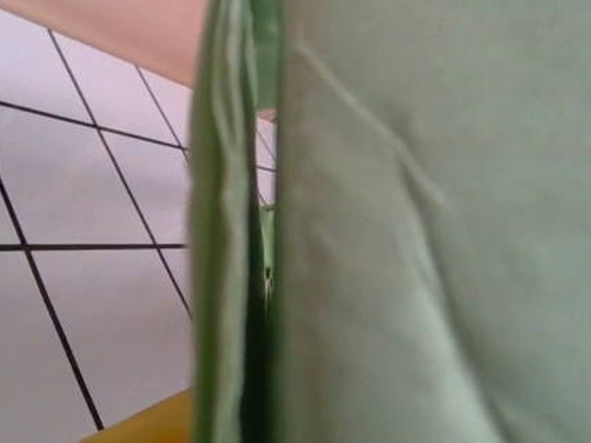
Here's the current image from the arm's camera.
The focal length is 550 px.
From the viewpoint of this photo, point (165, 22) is 51cm away.
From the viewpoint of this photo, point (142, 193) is 37cm away.
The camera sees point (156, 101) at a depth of 48cm.
